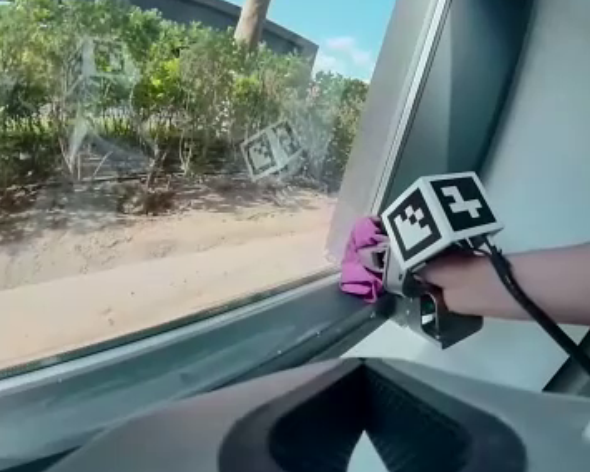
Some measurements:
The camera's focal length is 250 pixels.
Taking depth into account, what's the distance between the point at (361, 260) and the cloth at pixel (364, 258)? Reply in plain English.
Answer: The distance is about 1.3 cm.
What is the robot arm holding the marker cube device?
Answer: It isn't a robot arm; a person's hand is holding the device.
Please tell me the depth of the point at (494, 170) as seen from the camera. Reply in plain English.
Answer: I'd say 27.5 cm.
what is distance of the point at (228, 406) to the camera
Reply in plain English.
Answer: Around 7.0 cm.
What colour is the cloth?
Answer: The cloth is pinkish purple.
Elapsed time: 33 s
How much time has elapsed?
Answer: 33 seconds
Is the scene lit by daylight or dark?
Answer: Bright daylight
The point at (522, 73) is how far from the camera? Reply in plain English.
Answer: It's roughly 21.8 cm from the lens.
